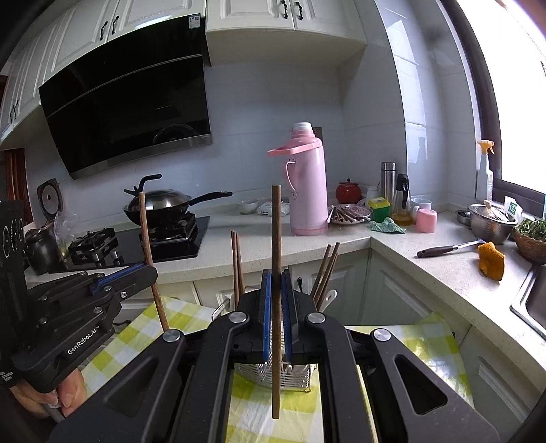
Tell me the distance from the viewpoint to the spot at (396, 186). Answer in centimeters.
67.4 cm
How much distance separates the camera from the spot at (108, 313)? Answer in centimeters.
9.4 cm
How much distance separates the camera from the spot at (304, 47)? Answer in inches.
29.4 in
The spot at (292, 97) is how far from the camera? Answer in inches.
39.6 in
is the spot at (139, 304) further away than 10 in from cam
yep
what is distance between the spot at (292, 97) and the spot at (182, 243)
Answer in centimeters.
92.8 cm
